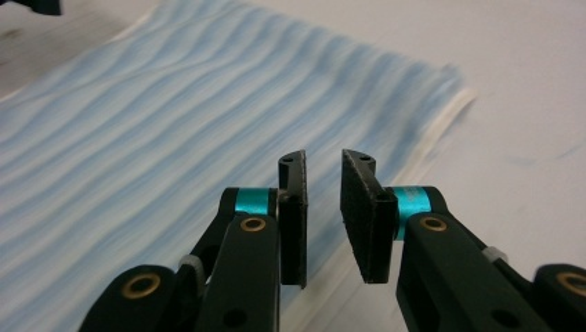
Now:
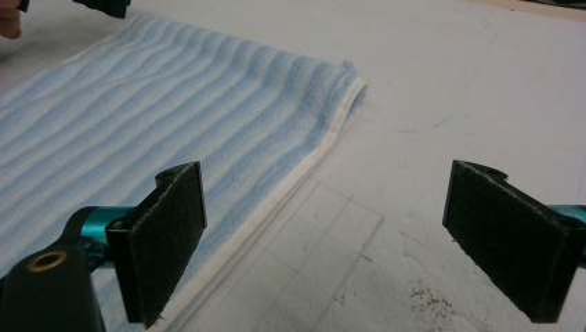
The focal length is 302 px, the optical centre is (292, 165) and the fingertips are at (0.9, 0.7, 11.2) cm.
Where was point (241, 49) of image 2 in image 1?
[312, 35]
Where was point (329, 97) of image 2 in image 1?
[425, 104]
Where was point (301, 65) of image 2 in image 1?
[390, 63]
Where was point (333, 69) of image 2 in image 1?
[433, 72]
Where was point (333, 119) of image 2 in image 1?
[428, 134]
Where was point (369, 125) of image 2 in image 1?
[471, 146]
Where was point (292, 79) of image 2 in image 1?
[374, 79]
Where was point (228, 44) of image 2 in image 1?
[296, 29]
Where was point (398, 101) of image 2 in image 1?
[510, 117]
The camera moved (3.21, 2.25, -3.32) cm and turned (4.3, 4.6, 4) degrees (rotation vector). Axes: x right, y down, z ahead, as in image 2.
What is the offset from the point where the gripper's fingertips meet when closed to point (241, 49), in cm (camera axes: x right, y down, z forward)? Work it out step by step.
Match in image 1: (312, 35)
Lens distortion: small
Without the rotation = (312, 35) rotated by (-4.3, -4.6, -4) degrees = (279, 61)
Shift in x = 279 − 241 = 38 px
Pixels from centre = 279 − 292 = -13 px
Depth = (focal length × move right − pixels from centre × move ahead) ÷ shift = (302 × 3.21 − (-13) × (-3.32)) ÷ 38 = (969.42 − 43.16) ÷ 38 = 926.26 ÷ 38 = 24.4 cm
Right of the camera ≈ -4.2 cm
Down from the camera ≈ -9.5 cm
From the fingertips = (right, down, depth) − fingertips = (-4.2, -9.5, 24.4) − (0.9, 0.7, 11.2) = (-5.1, -10.2, 13.2) cm
Would closing now pinch that exact spot? no
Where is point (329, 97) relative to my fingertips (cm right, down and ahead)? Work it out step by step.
Match in image 1: (425, 104)
Lens distortion: small
Without the rotation = (425, 104) rotated by (-4.3, -4.6, -4) degrees = (392, 121)
Shift in x = 392 − 329 = 63 px
Pixels from centre = 392 − 292 = 100 px
Depth = (focal length × move right − pixels from centre × move ahead) ÷ shift = (302 × 3.21 − 100 × (-3.32)) ÷ 63 = (969.42 − (-332)) ÷ 63 = 1301.42 ÷ 63 = 20.7 cm
Right of the camera = (x − centre x) × depth ÷ focal length = (329 − 292) × 20.7 ÷ 302 = 2.5 cm
Down from the camera = (y − centre y) × depth ÷ focal length = (97 − 165) × 20.7 ÷ 302 = -4.7 cm
From the fingertips = (right, down, depth) − fingertips = (2.5, -4.7, 20.7) − (0.9, 0.7, 11.2) = (1.6, -5.4, 9.5) cm
Would closing now pinch that exact spot? no
